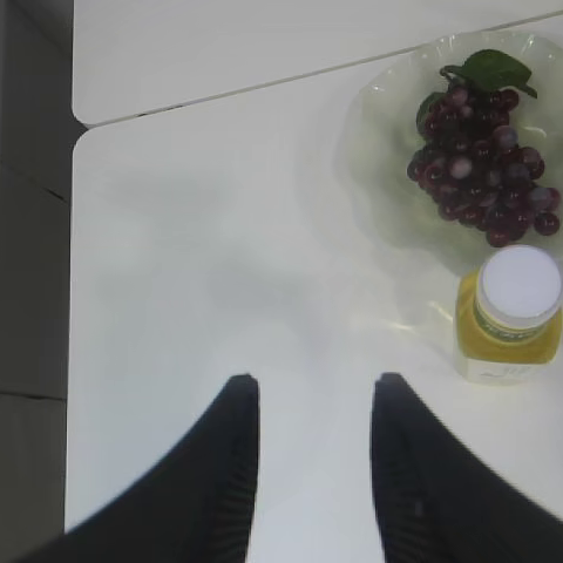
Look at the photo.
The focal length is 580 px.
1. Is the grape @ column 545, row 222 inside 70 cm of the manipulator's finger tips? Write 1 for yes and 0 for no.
1
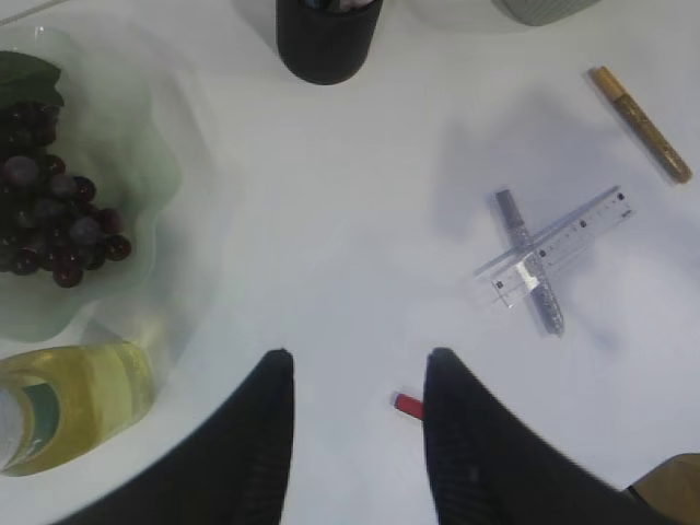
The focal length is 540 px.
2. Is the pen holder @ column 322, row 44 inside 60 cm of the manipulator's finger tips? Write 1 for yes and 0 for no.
1
